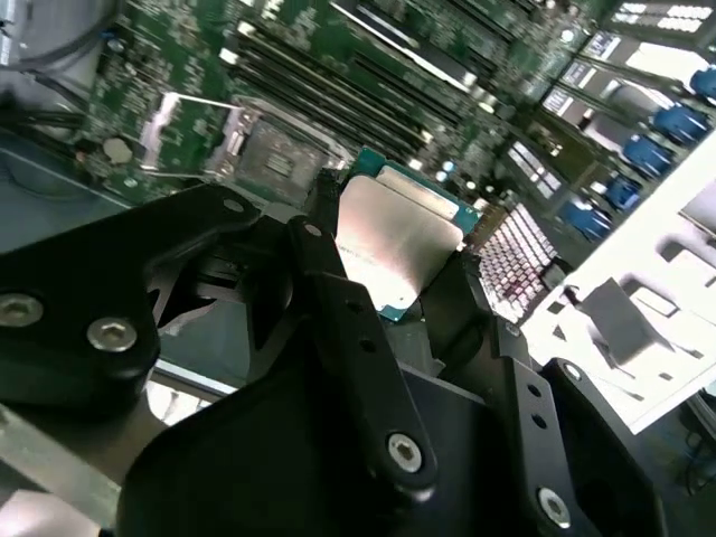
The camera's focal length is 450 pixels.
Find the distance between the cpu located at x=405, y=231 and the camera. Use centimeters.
14.4 cm.
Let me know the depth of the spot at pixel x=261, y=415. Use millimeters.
67 mm.
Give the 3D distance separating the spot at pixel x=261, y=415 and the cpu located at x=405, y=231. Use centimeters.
9.0 cm.
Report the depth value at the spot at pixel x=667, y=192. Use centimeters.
19.7 cm.
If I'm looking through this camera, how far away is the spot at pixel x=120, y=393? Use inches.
2.4 in.
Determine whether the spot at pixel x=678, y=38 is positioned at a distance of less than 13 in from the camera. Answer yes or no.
Yes.
